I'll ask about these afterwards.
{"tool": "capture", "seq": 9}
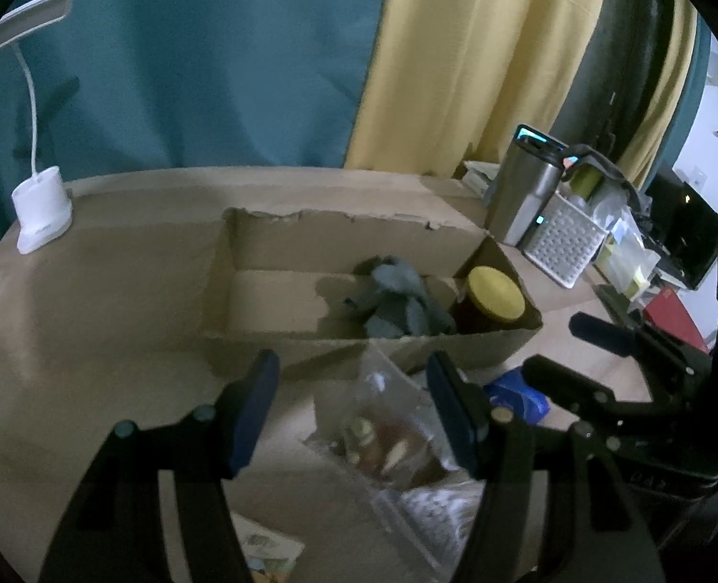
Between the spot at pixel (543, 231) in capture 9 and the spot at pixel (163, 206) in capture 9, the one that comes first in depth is the spot at pixel (163, 206) in capture 9.
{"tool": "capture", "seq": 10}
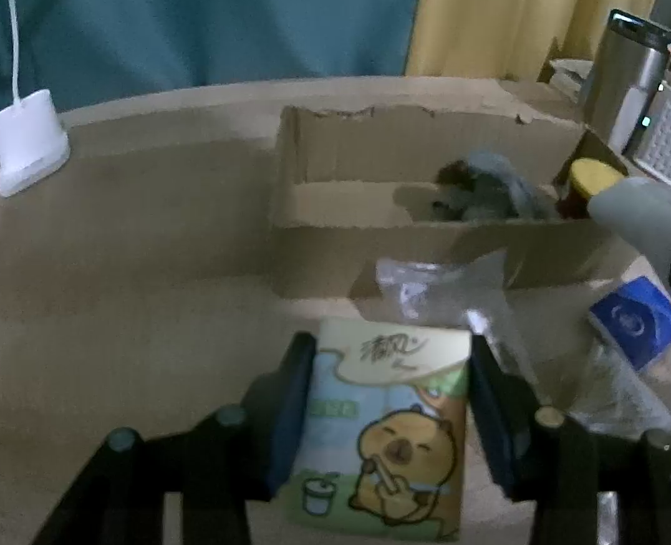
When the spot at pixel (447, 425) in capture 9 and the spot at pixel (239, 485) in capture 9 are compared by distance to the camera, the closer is the spot at pixel (447, 425) in capture 9.
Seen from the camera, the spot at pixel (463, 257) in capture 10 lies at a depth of 192 mm.
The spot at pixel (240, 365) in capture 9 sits 175 mm from the camera.
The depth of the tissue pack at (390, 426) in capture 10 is 94 mm.
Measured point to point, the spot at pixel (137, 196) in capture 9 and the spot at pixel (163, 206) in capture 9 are 65 mm apart.
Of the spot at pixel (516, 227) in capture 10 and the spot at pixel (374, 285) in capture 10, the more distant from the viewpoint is the spot at pixel (374, 285) in capture 10.
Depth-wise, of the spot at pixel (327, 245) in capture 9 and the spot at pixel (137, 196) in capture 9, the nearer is the spot at pixel (327, 245) in capture 9.
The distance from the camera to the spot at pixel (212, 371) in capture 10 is 201 mm.
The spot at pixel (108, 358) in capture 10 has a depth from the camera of 202 mm.
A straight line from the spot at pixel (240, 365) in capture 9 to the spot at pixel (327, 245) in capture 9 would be 132 mm long.
